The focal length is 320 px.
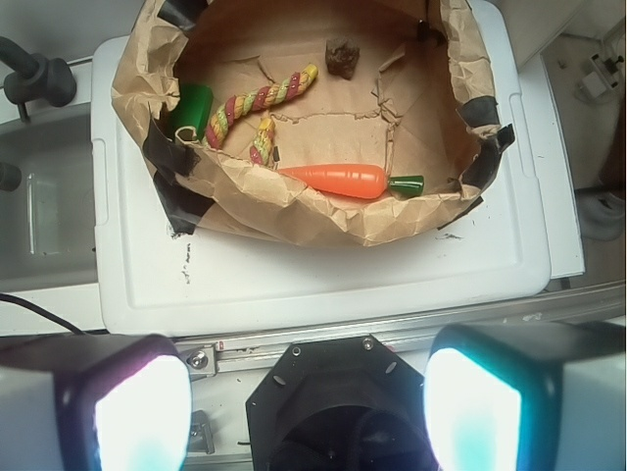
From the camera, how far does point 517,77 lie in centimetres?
30.6

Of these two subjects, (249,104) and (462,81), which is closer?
(462,81)

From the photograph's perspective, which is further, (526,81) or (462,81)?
(526,81)

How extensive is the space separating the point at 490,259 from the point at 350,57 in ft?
0.754

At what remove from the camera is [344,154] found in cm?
29.9

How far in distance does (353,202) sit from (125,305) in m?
0.236

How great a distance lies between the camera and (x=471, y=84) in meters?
0.203

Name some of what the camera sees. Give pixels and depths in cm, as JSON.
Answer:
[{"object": "rock", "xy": [342, 57], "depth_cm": 29.0}]

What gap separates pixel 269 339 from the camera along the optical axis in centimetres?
30.2

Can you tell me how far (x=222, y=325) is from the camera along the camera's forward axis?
0.301 metres

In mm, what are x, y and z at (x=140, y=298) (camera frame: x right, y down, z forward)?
(-151, 56, 305)

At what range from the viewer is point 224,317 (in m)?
0.301

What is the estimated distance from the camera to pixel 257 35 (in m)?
0.306

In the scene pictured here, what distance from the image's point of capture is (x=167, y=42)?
0.699 ft

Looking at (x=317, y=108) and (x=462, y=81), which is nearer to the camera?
(x=462, y=81)

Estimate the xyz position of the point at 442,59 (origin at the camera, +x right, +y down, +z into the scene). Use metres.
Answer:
(0.130, -0.162, 0.279)

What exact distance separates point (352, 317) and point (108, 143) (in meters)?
0.296

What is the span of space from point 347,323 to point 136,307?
0.201 meters
